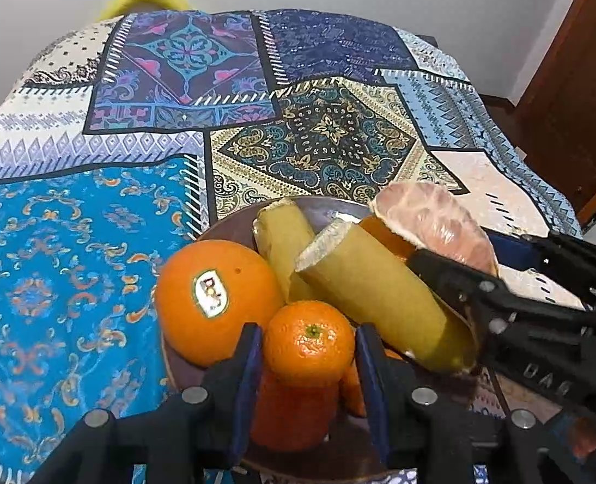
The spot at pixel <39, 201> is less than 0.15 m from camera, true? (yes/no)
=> no
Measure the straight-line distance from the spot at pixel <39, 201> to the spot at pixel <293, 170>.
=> Straight line: 0.220 m.
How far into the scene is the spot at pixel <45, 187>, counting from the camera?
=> About 0.224 m.
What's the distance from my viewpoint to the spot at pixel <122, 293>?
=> It's roughly 0.182 m from the lens.
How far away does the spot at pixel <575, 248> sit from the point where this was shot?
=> 0.148 m or so.
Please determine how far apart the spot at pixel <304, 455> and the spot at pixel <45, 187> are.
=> About 0.279 m.
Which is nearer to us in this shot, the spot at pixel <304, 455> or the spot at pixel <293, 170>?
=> Looks like the spot at pixel <304, 455>.
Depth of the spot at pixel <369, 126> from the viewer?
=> 0.335 m.
